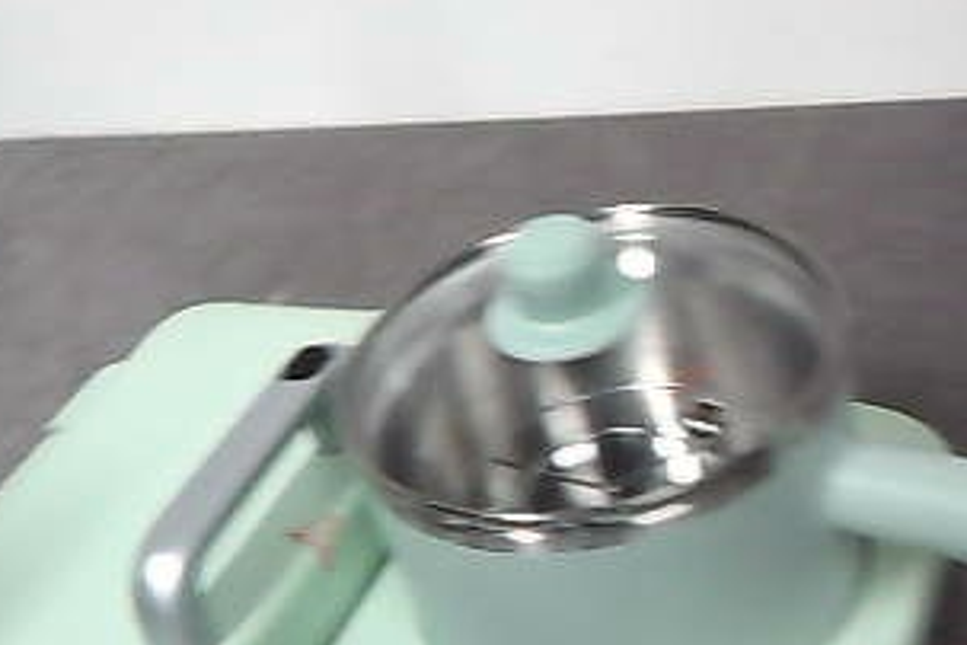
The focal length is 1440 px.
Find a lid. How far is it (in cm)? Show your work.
Position in the image: (598, 371)
Opposite edges: (362, 465), (823, 277)
Size in pixels = √((823 - 362)² + (465 - 277)²) = 498 px
Physical size ≈ 15.4 cm
Distance from the camera = focal length · physical size / size in pixels = 1440 · 15.4 / 498 = 44.5 cm
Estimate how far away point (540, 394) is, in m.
0.442
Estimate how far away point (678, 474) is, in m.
0.402
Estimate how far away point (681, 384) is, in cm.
42.2
